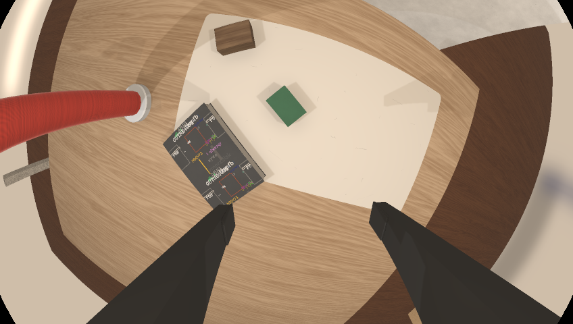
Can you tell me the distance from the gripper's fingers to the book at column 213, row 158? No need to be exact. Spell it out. thirty centimetres
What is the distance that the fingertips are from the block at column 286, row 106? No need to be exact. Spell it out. twenty-six centimetres
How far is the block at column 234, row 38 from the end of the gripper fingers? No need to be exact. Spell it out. thirty-three centimetres
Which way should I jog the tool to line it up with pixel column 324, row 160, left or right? right
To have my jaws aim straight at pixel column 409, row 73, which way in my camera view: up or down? up
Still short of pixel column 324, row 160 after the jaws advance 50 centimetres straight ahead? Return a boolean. false
